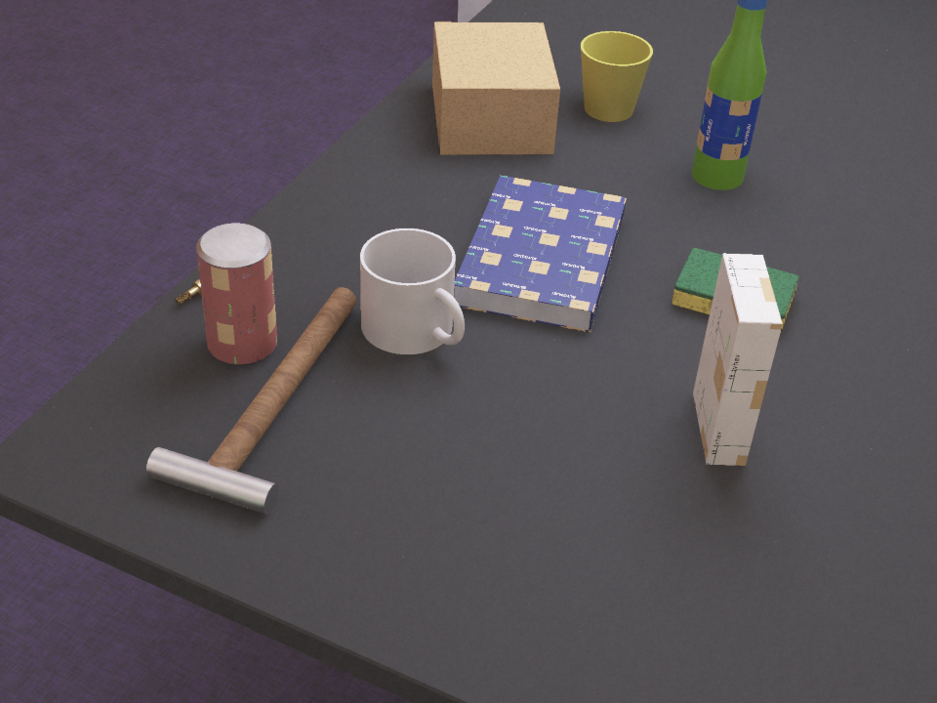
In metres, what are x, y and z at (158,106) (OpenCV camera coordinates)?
(-0.682, -0.538, 2.862)

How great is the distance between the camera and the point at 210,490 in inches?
42.56

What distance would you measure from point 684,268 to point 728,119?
0.684 ft

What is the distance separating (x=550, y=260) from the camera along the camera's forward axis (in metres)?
1.326

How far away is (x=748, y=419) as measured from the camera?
111.5cm

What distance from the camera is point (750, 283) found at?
3.555 feet

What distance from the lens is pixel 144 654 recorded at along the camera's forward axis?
69.91 inches

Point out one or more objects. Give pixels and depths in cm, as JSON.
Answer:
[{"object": "bottle", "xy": [732, 102], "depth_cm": 141.4}, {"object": "mug", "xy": [409, 305], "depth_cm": 120.7}]

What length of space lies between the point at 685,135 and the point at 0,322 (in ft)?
4.317

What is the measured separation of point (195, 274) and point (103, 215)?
130.9 cm

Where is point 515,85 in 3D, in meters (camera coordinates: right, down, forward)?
(0.054, -0.301, 1.472)

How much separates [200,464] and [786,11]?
1.164m

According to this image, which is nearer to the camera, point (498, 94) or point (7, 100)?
point (498, 94)

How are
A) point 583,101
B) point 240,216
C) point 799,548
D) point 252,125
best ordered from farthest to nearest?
1. point 252,125
2. point 240,216
3. point 583,101
4. point 799,548

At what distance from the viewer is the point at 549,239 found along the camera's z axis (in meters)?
1.353

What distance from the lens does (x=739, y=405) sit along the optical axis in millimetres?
1105

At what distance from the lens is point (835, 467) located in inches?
45.54

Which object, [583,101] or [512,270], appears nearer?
[512,270]
